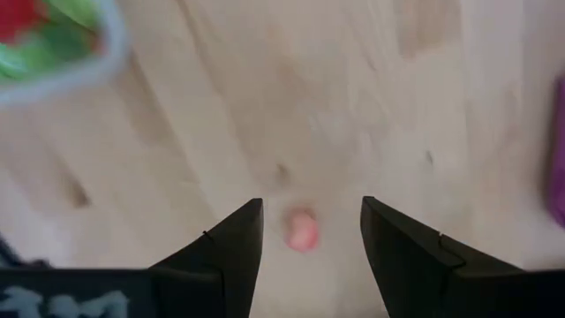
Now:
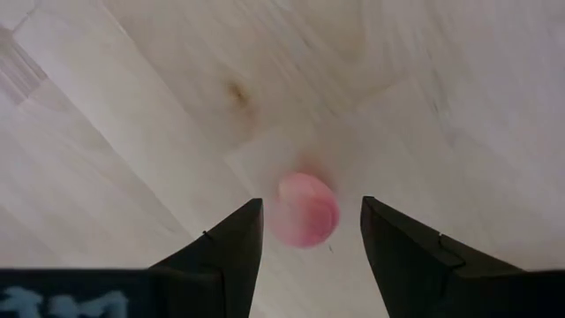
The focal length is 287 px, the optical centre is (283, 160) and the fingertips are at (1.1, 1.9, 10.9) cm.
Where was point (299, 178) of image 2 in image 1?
[305, 216]
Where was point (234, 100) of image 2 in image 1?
[279, 171]
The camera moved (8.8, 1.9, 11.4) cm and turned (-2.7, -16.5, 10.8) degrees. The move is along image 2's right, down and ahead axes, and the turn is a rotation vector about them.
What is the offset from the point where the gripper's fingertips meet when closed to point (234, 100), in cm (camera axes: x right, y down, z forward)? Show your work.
Match in image 1: (279, 171)
Lens distortion: small
Corrected for the turn = (279, 171) rotated by (2.7, 16.5, -10.8) degrees = (364, 150)
Shift in x = 364 - 234 = 130 px
Pixels from centre = 364 - 283 = 81 px
Depth = (focal length * move right - pixels from centre * move ahead) / shift = (287 * 8.8 - 81 * 11.4) / 130 = (2525.6 - 923.4) / 130 = 1602.2 / 130 = 12.3 cm
Right of the camera = (x - centre x) * depth / focal length = (234 - 283) * 12.3 / 287 = -2.1 cm
Down from the camera = (y - centre y) * depth / focal length = (100 - 160) * 12.3 / 287 = -2.6 cm
From the fingertips = (right, down, depth) - fingertips = (-2.1, -2.6, 12.3) - (1.1, 1.9, 10.9) = (-3.2, -4.5, 1.4) cm
Would closing now pinch that exact spot? no
